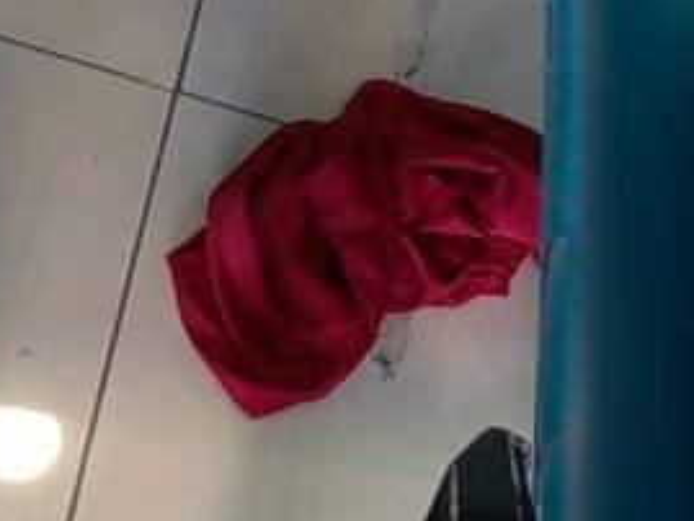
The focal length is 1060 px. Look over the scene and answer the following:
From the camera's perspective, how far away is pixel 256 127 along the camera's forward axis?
2.785ft

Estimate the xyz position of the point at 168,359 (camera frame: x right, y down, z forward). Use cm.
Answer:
(-12.1, 7.0, 75.6)

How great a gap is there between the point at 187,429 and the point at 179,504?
2.04 inches

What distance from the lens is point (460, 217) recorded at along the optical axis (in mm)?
821

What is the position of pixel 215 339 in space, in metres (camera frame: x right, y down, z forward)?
(-0.090, 0.056, 0.764)

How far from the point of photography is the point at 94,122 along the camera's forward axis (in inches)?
31.78

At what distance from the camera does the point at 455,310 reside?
2.764 feet

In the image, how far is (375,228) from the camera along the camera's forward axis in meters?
0.789

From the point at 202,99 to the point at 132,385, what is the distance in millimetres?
236

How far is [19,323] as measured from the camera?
0.737 metres

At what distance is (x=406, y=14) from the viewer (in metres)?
0.936

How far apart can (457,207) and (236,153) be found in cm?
17.6

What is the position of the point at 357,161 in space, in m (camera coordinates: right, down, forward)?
(0.010, -0.073, 0.796)

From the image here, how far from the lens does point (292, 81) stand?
2.873 feet

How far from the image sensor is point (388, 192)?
797mm
